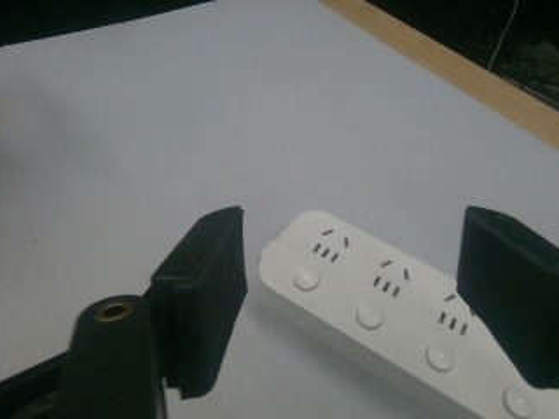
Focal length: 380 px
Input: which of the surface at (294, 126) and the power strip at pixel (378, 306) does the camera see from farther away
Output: The surface at (294, 126), it's more distant.
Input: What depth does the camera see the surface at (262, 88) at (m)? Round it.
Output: Looks like 0.40 m.
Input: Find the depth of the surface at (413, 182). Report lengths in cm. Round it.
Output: About 31 cm from the camera.
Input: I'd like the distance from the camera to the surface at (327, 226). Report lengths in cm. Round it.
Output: 25 cm, roughly.
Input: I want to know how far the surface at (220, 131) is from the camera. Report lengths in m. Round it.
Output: 0.35 m, roughly.
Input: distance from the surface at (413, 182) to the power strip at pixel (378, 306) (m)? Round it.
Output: It's about 0.14 m.
